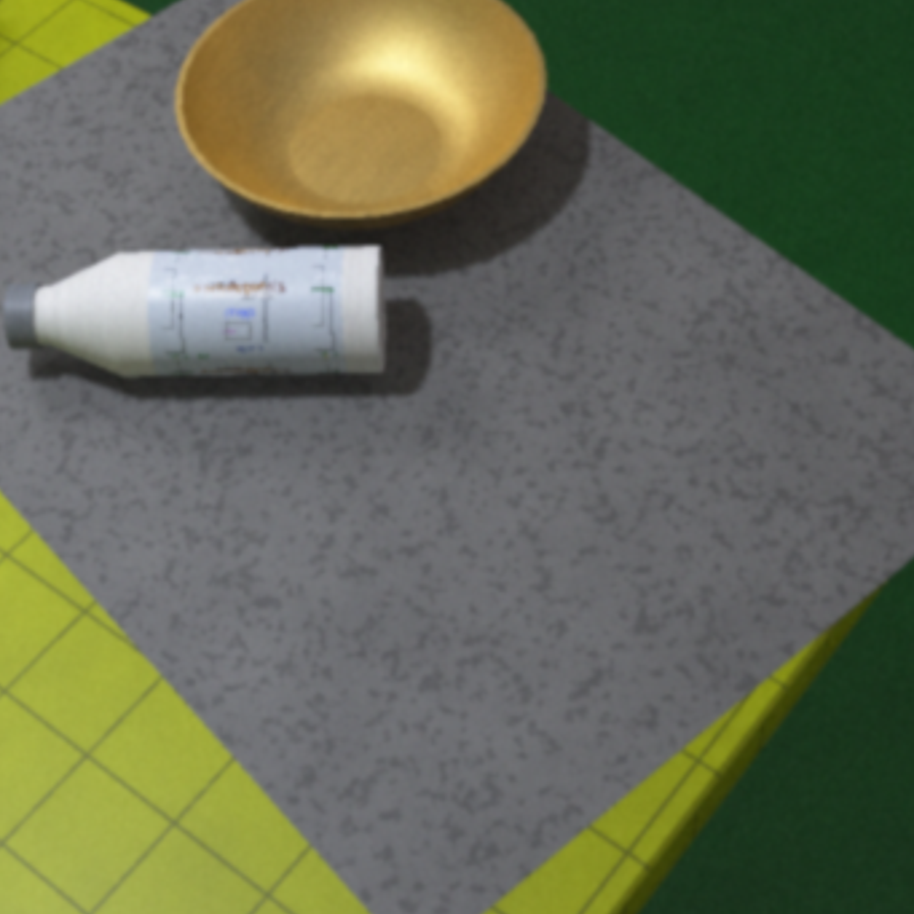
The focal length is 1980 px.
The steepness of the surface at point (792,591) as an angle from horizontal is 0°.
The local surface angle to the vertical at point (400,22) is 41°.
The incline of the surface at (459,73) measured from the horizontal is 40°.
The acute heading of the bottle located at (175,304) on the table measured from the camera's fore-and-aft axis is 87°.
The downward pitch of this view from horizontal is 53°.
